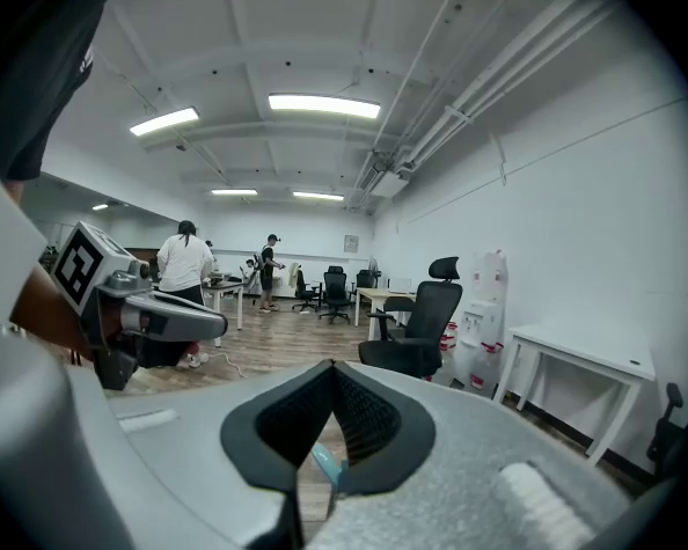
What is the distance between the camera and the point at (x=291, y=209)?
The point at (x=291, y=209) sits about 503.4 centimetres away.
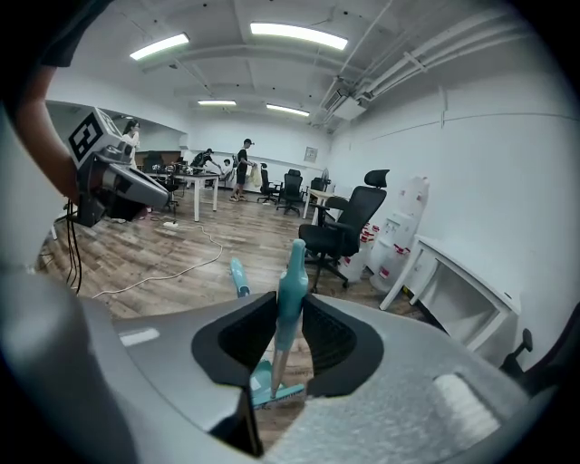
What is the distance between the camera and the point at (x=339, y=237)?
The point at (x=339, y=237) sits about 103.8 centimetres away.
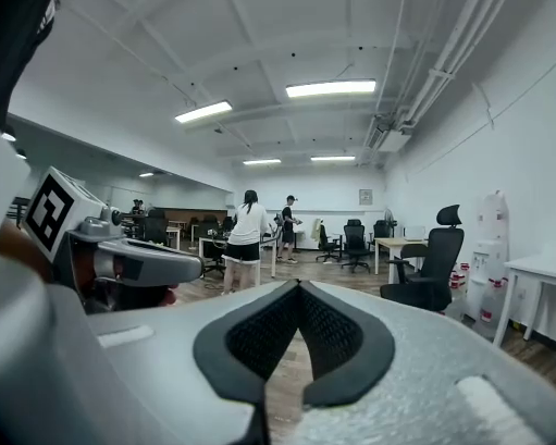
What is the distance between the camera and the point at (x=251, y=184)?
The point at (x=251, y=184) sits about 620.0 centimetres away.
